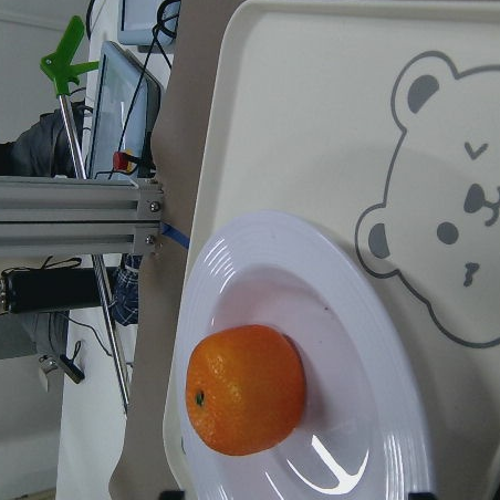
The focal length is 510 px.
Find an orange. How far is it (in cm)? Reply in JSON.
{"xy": [245, 389], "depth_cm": 27.1}
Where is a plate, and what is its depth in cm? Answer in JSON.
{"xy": [269, 270], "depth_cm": 29.8}
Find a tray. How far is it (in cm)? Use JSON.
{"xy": [431, 132], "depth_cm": 22.0}
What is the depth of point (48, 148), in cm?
128.8
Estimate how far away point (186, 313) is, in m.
0.363
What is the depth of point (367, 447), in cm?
25.7
